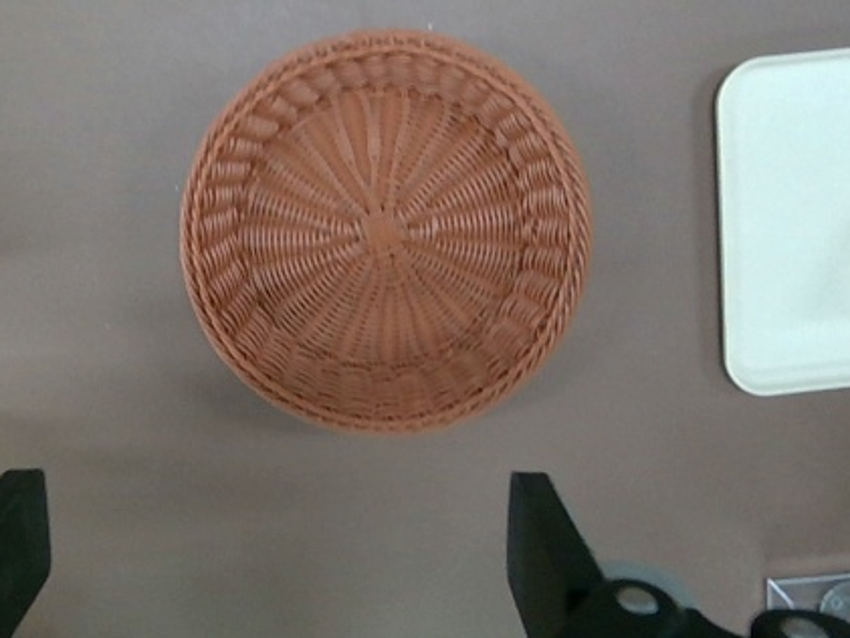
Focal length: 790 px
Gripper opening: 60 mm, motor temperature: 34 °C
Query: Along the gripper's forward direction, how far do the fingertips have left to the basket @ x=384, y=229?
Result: 437 mm
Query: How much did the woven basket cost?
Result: Can't tell from the photo.
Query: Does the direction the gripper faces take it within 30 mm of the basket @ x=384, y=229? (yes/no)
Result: no
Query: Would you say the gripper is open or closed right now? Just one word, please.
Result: Open
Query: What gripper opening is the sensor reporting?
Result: The reported gripper opening is 60 mm.
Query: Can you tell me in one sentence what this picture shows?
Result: A round, reddish-brown woven basket sits empty on a grey-brown surface, with part of a pale tray to its right and dark gripper fingers at the bottom edge.
